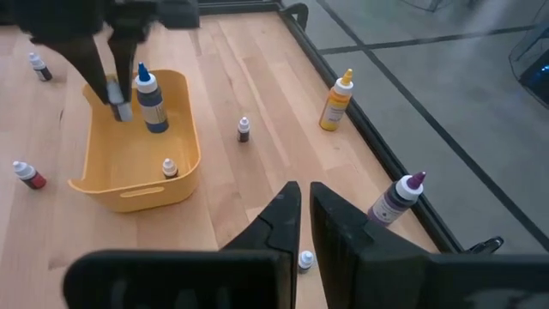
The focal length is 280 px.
How much farther the spot at x=515, y=42 is than the spot at x=39, y=89 from the camera: 218.3 centimeters.
The spot at x=12, y=196 is at a depth of 35.7 centimeters.
The scene depth at the spot at x=322, y=102 is 54.6 centimeters.
Comparing the spot at x=389, y=63 with the spot at x=301, y=54, the object at greater depth is the spot at x=389, y=63.
The distance between the camera and the spot at x=393, y=39 comes out to 243.5 centimeters.
The real-world distance between the spot at x=12, y=196 and the spot at x=393, y=39 is approximately 271.9 centimeters.
